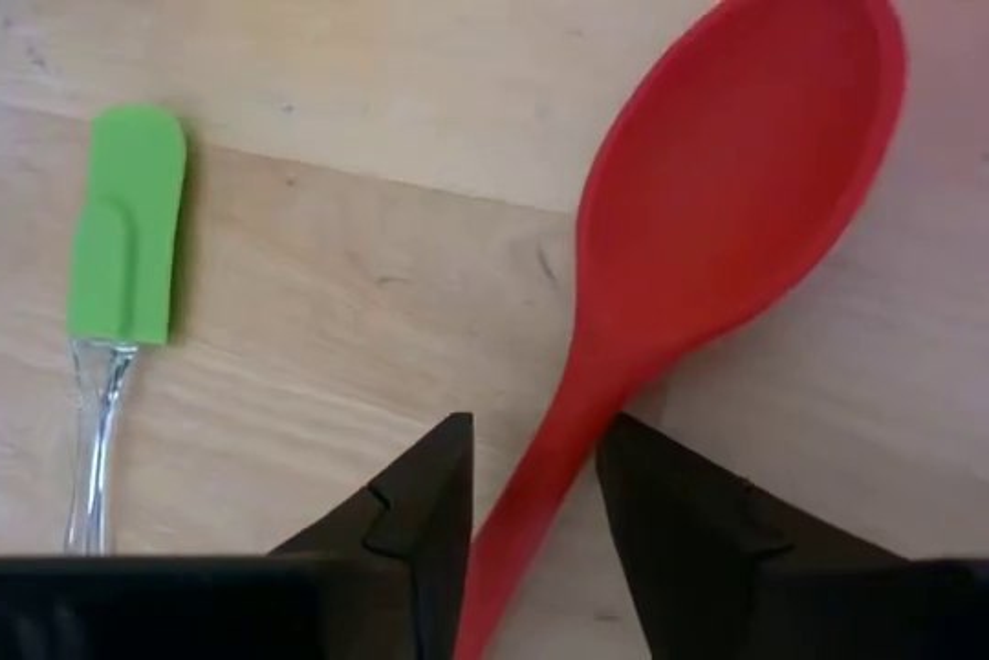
Horizontal side of the red spoon at (696, 257) where the fingertips appear: left
For the lime-green spatula at (127, 230) to get to the red spoon at (696, 257), it must be dragged across the image to the right.
toward the red spoon at (696, 257), the camera-relative depth direction for the lime-green spatula at (127, 230): closer
Gripper direction (vertical, image) to get closer to the lime-green spatula at (127, 230): up.
